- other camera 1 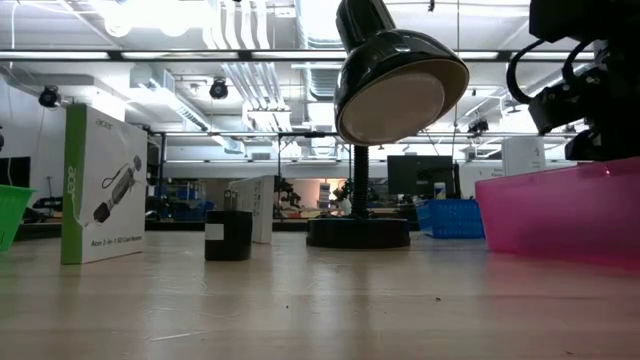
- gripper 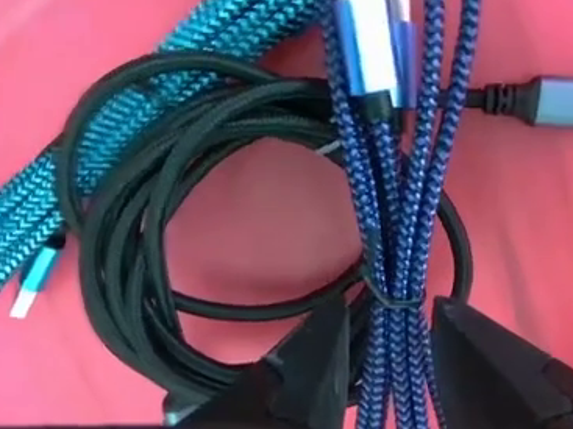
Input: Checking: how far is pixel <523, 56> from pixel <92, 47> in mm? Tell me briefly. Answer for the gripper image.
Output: Straight line: 110 millimeters.
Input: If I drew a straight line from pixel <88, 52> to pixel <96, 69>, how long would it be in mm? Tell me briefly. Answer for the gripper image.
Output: It comes to 5 millimeters.
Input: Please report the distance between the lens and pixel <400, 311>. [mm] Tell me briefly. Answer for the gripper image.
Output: 107 millimeters.
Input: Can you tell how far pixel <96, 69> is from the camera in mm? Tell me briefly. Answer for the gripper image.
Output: Estimated at 144 millimeters.
